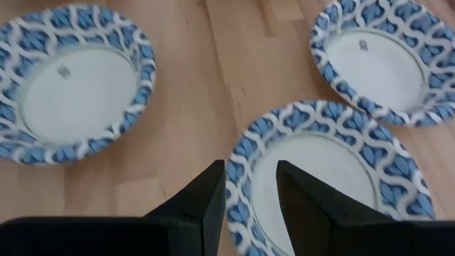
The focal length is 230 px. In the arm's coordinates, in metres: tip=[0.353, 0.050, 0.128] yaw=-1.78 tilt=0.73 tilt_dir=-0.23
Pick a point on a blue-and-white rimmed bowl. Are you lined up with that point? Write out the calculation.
Blue-and-white rimmed bowl: pixel (315, 134)
Spot straight below the gripper: (238, 191)
Error right in the picture: about 0.086 m
Error up in the picture: about 0.064 m
Picture right, in the arm's axes = (cos(yaw), sin(yaw)) = (cos(-1.78), sin(-1.78)) = (-0.208, -0.978)
Picture up, in the arm's axes = (-sin(yaw), cos(yaw)) = (0.978, -0.208)
Move = error right * picture right + error up * picture up = 0.086 * (-0.208, -0.978) + 0.064 * (0.978, -0.208) = (0.045, -0.097) m
Target = tip + move = (0.353, 0.050) + (0.045, -0.097) = (0.398, -0.047) m
Distance to move = sqrt(0.045^2 + (-0.097)^2) = 0.107 m
Lined up (within 0.02 m)? 0.107 >= 0.02, so no
